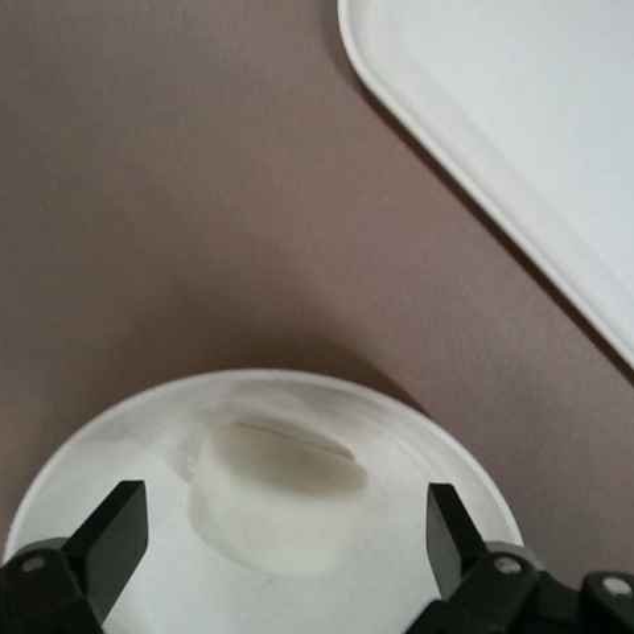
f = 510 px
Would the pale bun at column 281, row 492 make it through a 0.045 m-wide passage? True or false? false
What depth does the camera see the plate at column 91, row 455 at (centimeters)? 18.1 cm
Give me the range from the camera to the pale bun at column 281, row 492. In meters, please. 0.195 m
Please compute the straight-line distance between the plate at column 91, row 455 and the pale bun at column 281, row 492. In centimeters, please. 7.0 cm
